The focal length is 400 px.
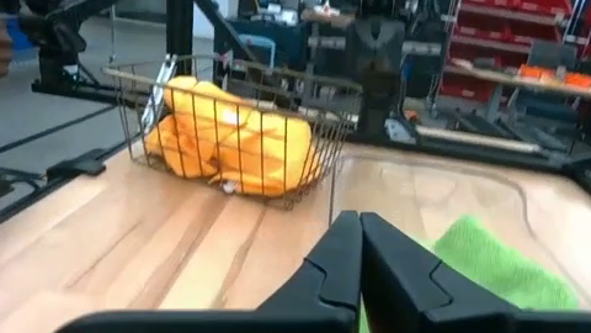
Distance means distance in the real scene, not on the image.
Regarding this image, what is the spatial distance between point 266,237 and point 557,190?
1.626 feet

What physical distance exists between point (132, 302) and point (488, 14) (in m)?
4.085

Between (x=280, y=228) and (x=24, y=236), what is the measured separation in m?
0.235

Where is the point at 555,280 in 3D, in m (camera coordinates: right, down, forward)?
(0.171, 0.075, 0.250)

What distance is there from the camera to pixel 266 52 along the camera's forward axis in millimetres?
2511

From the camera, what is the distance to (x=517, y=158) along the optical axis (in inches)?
27.14

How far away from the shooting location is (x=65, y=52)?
0.751m

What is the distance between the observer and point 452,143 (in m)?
0.726

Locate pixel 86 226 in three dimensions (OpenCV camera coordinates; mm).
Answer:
(-200, 57, 399)

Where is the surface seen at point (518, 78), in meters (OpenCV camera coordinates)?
(1.574, -0.619, 2.677)

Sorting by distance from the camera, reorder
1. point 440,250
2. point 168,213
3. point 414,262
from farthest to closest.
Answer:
point 168,213 → point 440,250 → point 414,262

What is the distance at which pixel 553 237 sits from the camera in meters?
0.474

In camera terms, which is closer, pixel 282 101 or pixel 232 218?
pixel 232 218

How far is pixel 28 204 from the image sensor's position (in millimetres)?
424

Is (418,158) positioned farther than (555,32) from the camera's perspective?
No

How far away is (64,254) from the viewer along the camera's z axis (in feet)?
1.176

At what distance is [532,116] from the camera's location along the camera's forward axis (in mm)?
3371

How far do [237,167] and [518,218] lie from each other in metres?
0.373

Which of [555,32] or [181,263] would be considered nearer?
[181,263]

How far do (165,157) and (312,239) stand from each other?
0.230m

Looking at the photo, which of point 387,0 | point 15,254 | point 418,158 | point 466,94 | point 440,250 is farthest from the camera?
point 466,94

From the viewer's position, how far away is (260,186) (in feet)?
1.569

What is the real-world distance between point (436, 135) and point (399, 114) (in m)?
0.090
